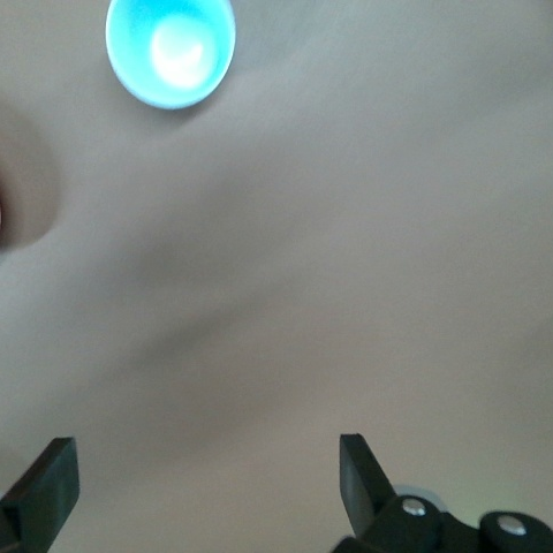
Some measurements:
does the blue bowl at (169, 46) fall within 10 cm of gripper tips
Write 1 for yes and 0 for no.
0

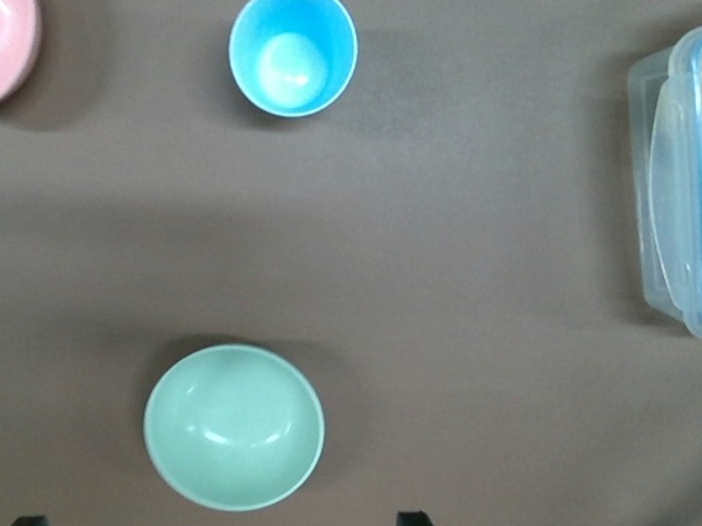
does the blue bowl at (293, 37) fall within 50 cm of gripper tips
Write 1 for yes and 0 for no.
1

